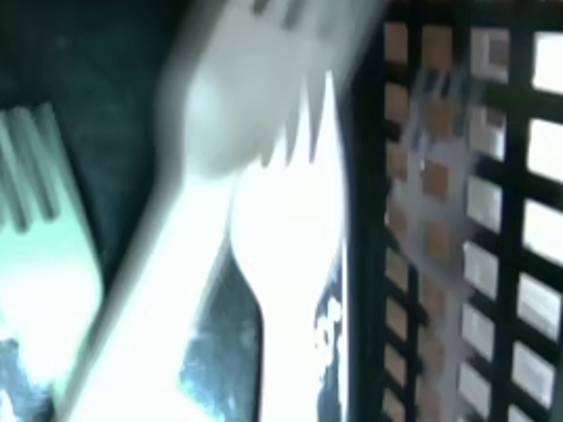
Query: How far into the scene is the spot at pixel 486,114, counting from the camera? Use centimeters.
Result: around 11.7 cm
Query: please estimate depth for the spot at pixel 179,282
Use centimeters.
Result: around 15.3 cm
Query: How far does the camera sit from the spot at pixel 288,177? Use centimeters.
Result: around 15.2 cm
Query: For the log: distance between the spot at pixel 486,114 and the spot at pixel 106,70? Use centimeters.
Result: around 7.6 cm
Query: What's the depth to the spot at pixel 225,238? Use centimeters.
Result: around 15.7 cm
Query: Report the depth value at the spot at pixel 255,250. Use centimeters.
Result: around 15.6 cm
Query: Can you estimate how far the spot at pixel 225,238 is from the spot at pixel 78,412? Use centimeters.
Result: around 5.6 cm
